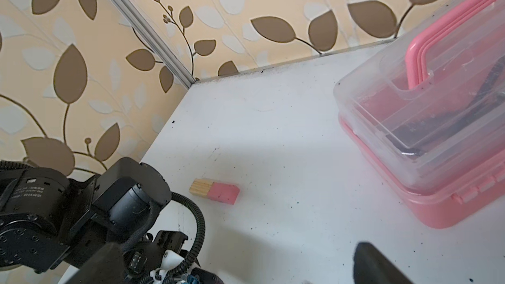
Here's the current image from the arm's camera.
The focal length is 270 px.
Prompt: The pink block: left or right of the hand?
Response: Left.

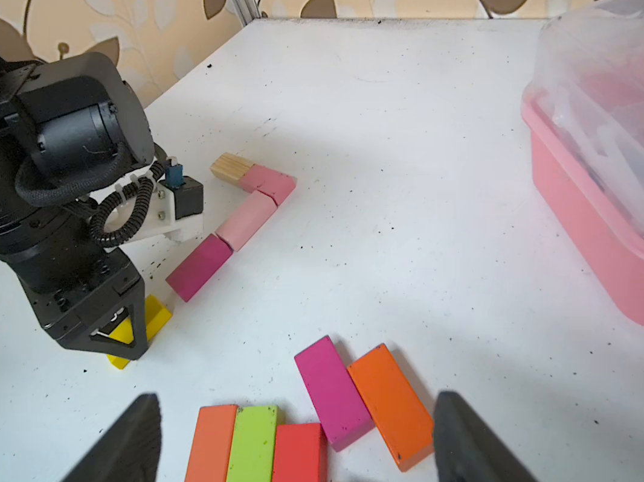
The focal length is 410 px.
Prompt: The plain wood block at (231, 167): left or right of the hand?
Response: Left.

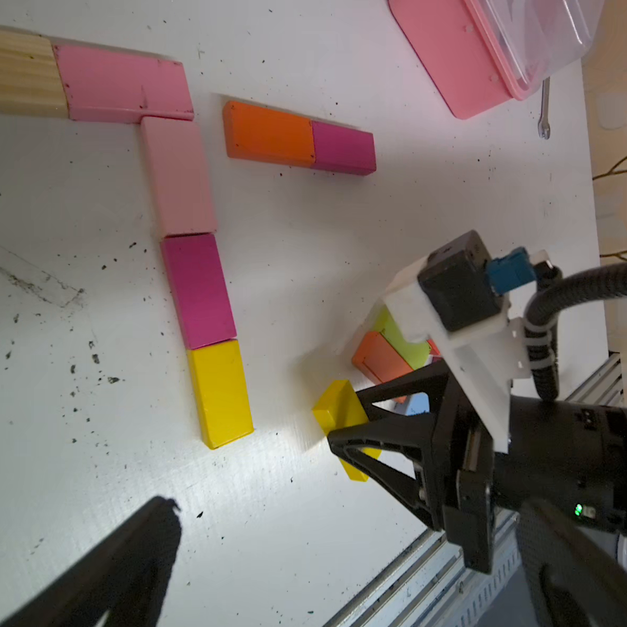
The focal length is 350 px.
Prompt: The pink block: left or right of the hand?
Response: Left.

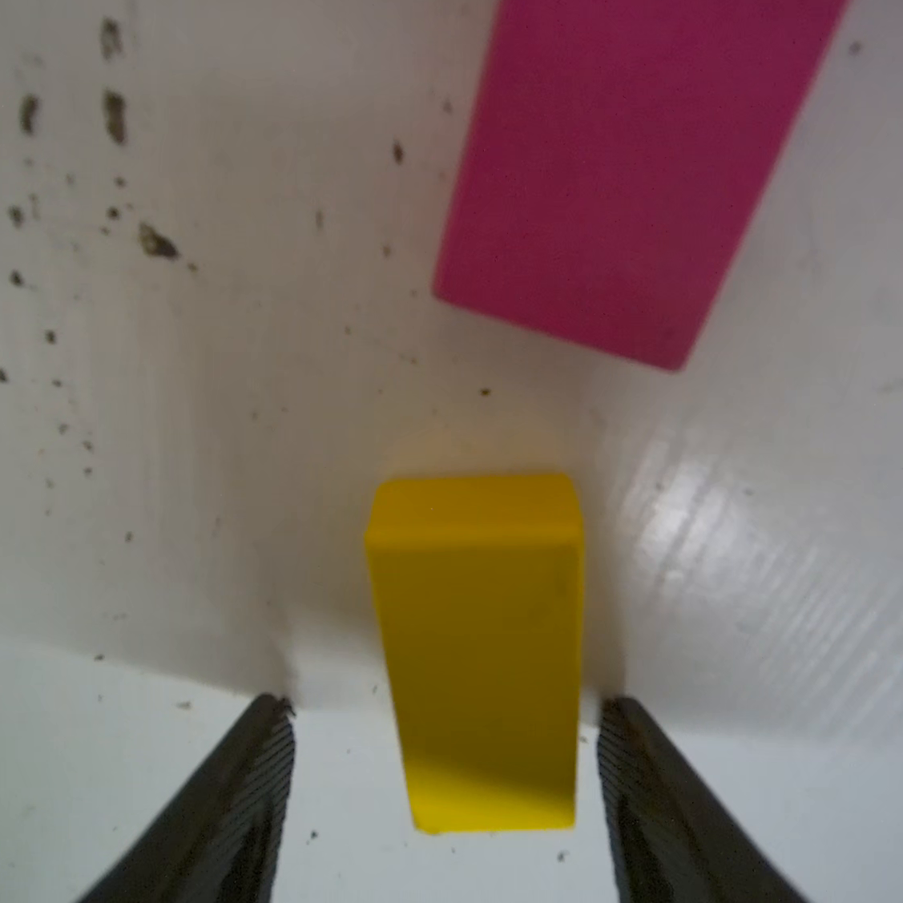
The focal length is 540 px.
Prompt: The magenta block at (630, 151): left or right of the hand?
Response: Right.

